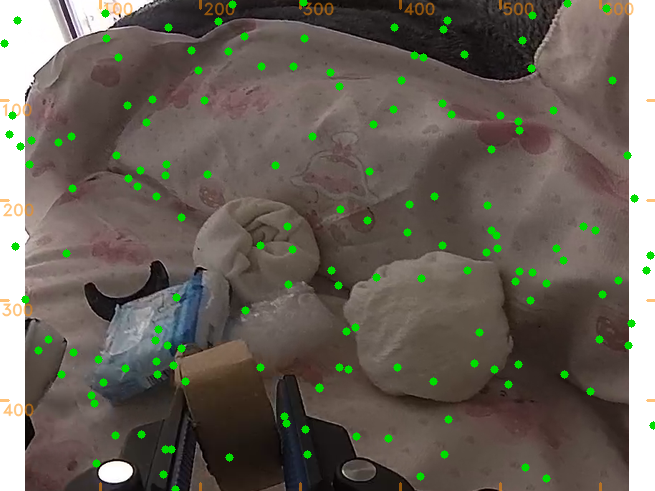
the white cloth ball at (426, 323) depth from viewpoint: 0.174 m
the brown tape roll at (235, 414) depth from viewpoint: 0.097 m
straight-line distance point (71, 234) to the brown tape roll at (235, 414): 0.309 m
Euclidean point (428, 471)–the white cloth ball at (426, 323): 0.059 m
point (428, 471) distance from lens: 0.150 m
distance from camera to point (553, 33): 0.182 m
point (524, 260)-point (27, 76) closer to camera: point (524, 260)
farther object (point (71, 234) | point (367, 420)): point (71, 234)
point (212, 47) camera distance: 0.354 m
